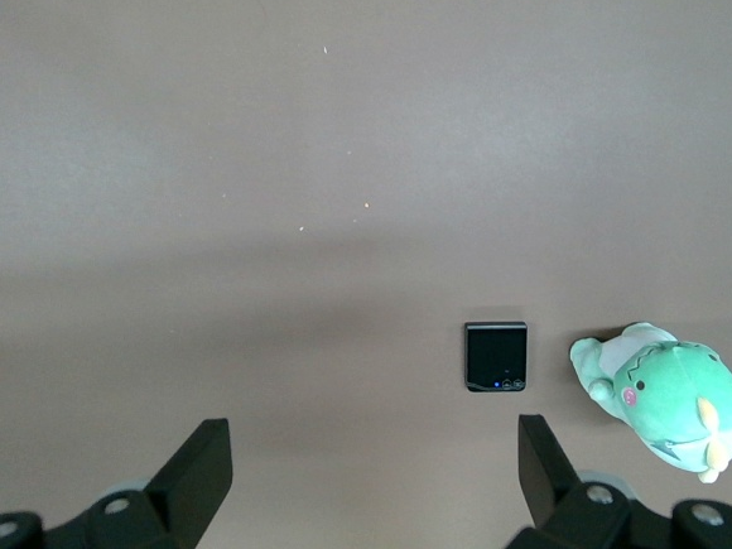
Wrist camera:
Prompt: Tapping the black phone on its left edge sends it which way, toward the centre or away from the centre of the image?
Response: away from the centre

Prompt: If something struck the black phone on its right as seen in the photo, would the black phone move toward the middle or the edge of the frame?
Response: the middle

